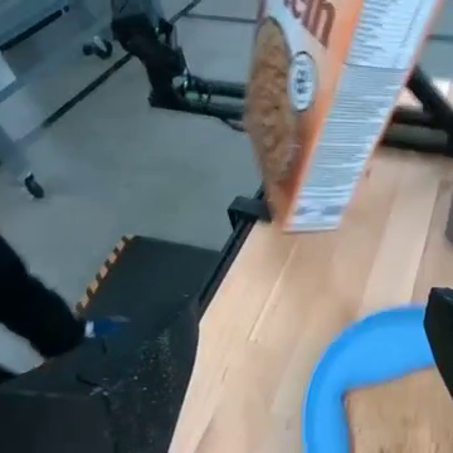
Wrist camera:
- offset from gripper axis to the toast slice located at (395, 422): Right by 3.1 in, then down by 7.7 in.
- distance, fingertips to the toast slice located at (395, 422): 10.1 in.
